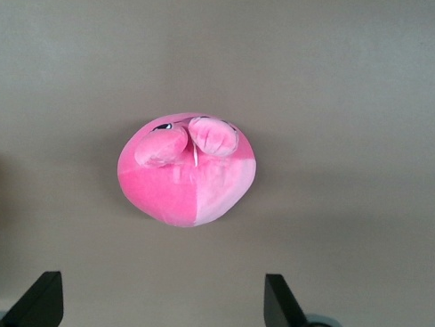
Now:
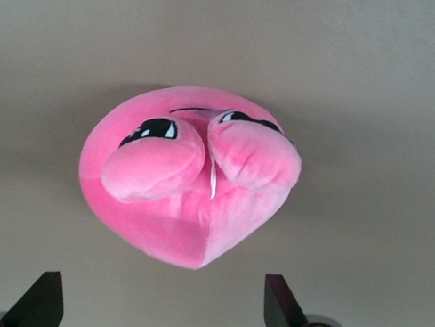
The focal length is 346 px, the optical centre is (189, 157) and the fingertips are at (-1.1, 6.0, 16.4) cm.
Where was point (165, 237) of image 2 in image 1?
[173, 198]
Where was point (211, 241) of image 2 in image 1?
[199, 192]
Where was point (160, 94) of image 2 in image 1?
[164, 118]
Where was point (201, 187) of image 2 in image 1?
[189, 161]
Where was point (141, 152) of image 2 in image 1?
[154, 135]
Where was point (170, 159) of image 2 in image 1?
[168, 136]
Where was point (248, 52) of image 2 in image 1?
[220, 91]
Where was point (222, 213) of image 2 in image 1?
[203, 175]
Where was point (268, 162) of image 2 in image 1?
[217, 133]
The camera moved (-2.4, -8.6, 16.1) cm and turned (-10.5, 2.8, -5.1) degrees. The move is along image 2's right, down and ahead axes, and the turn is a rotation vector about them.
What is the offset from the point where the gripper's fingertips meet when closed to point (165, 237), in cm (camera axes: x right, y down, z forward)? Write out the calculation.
Match in image 1: (173, 198)
Lens distortion: small
Without the rotation = (173, 198) rotated by (10.5, -2.8, 5.1) degrees = (155, 132)
Disparity in y = 132 - 237 = -105 px
Pixels from centre = 132 - 157 = -25 px
Depth = (focal length * move down - pixels from centre * move ahead) / disparity = (346 * (-8.6) - (-25) * 16.1) / (-105) = (-2975.6 - (-402.5)) / (-105) = -2573.1 / (-105) = 24.5 cm
Right of the camera = (x - centre x) * depth / focal length = (165 - 189) * 24.5 / 346 = -1.7 cm
Down from the camera = (y - centre y) * depth / focal length = (237 - 157) * 24.5 / 346 = 5.7 cm
Offset = (right, down, depth) - fingertips = (-1.7, 5.7, 24.5) - (-1.1, 6.0, 16.4) = (-0.6, -0.3, 8.1) cm
Between the fingers? no
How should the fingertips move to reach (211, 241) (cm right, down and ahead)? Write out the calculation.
Match in image 1: (199, 192)
Lens distortion: small
Without the rotation = (199, 192) rotated by (10.5, -2.8, 5.1) degrees = (182, 128)
Disparity in y = 128 - 241 = -113 px
Pixels from centre = 128 - 157 = -29 px
Depth = (focal length * move down - pixels from centre * move ahead) / disparity = (346 * (-8.6) - (-29) * 16.1) / (-113) = (-2975.6 - (-466.9)) / (-113) = -2508.7 / (-113) = 22.2 cm
Right of the camera = (x - centre x) * depth / focal length = (211 - 189) * 22.2 / 346 = 1.4 cm
Down from the camera = (y - centre y) * depth / focal length = (241 - 157) * 22.2 / 346 = 5.4 cm
Offset = (right, down, depth) - fingertips = (1.4, 5.4, 22.2) - (-1.1, 6.0, 16.4) = (2.5, -0.6, 5.8) cm
Between the fingers? no
